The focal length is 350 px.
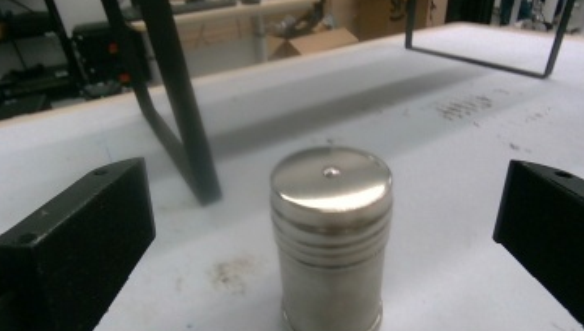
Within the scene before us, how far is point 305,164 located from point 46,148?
12.45 inches

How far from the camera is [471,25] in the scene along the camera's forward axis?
0.665 meters

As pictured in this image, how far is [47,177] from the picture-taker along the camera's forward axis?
0.932ft

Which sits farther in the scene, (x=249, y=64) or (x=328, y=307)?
(x=249, y=64)

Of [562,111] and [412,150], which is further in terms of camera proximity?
[562,111]

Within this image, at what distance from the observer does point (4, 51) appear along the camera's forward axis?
2419 mm

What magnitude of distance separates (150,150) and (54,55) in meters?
2.883

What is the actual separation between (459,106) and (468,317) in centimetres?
24.8

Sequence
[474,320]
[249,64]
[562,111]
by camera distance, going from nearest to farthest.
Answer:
[474,320]
[562,111]
[249,64]

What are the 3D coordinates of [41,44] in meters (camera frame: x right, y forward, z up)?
(-1.815, 2.490, 0.876)

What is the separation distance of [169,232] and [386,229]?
148mm

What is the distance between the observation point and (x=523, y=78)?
1.332 ft

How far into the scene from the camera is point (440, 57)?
0.497m

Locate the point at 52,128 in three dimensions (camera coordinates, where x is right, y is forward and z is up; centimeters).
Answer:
(-25.2, 36.5, 3.9)

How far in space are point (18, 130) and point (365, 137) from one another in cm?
36.1

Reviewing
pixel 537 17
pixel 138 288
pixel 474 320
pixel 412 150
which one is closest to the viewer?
pixel 474 320

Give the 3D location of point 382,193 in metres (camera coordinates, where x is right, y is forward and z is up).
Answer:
(0.027, 0.108, -0.009)

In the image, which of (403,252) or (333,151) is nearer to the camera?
(333,151)

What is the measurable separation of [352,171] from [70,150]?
30.4 cm

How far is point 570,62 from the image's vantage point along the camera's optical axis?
448 mm

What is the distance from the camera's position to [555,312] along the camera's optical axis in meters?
0.158

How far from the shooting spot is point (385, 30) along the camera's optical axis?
265.8cm

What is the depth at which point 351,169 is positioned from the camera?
0.391ft
